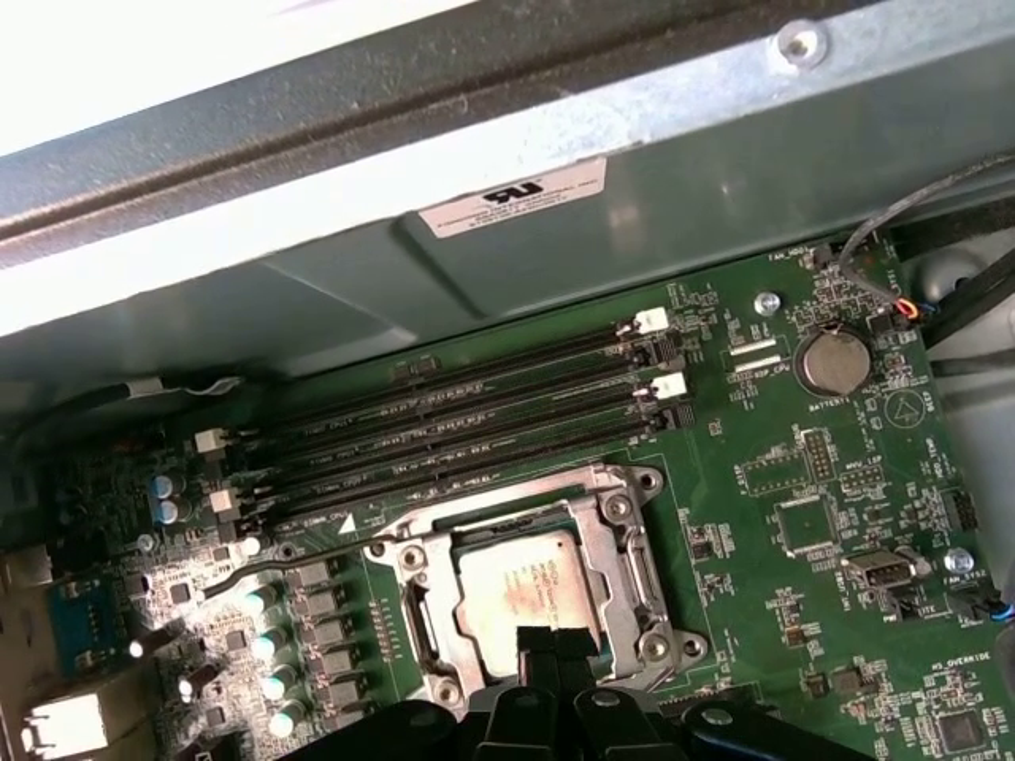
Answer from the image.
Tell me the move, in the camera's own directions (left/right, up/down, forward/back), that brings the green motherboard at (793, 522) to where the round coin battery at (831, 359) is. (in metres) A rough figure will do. 0.01 to the right, then 0.05 up, then 0.01 back
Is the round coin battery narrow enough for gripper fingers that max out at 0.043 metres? Yes.
